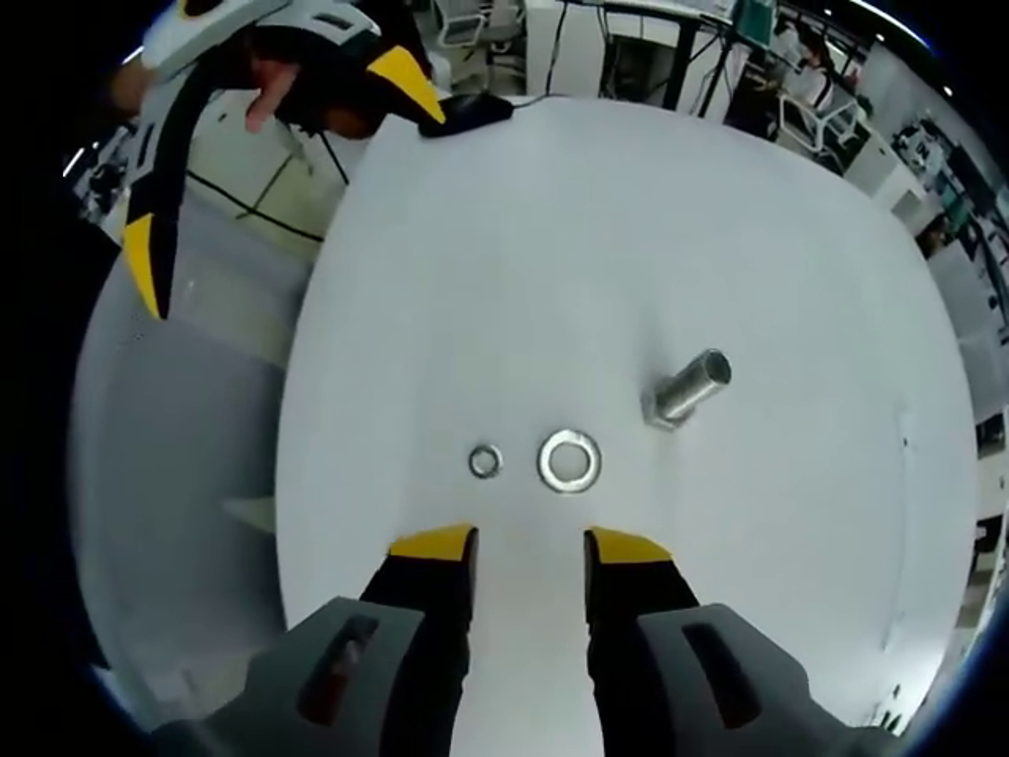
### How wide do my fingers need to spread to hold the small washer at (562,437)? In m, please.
~0.035 metres.

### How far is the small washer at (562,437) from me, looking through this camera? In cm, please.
~18.4 centimetres.

